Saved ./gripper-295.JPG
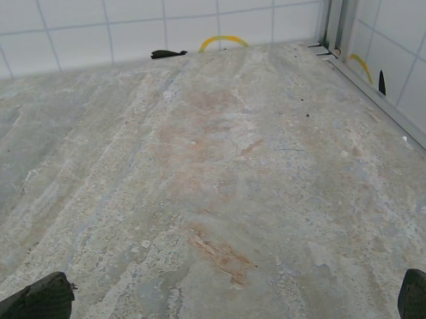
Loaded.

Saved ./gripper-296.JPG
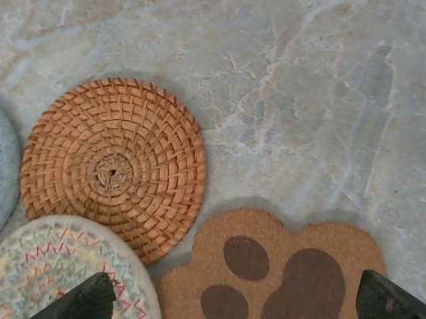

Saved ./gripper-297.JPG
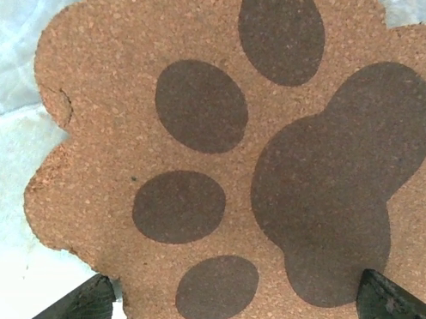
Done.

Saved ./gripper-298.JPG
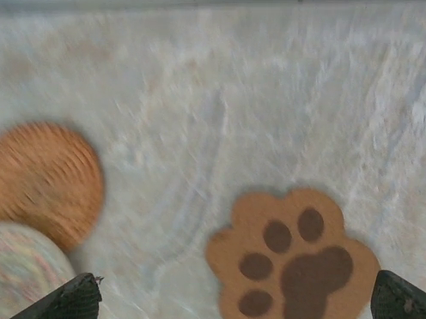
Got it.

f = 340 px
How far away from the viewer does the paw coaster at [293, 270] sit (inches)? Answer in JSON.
{"result_in": 9.4}
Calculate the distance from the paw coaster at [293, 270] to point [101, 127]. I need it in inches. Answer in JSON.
{"result_in": 7.2}
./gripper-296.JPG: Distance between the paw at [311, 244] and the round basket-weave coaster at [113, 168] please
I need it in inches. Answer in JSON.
{"result_in": 4.4}
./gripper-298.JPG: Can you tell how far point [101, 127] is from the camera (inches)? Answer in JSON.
{"result_in": 10.7}
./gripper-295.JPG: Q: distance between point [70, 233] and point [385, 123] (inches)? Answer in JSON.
{"result_in": 11.0}
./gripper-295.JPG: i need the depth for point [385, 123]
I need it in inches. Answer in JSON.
{"result_in": 12.0}
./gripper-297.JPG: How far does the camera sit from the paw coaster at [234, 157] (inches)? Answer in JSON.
{"result_in": 3.3}
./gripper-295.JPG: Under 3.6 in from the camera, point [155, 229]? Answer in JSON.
{"result": false}
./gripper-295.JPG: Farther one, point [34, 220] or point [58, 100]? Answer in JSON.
{"result": "point [58, 100]"}
